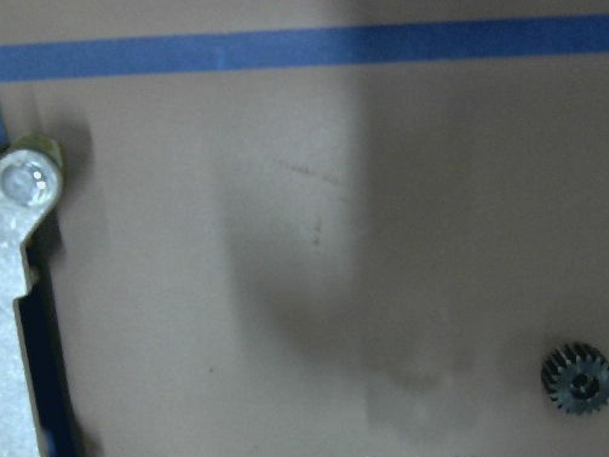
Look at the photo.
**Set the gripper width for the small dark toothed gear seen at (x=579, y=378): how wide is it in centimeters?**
Something like 2.1 cm.

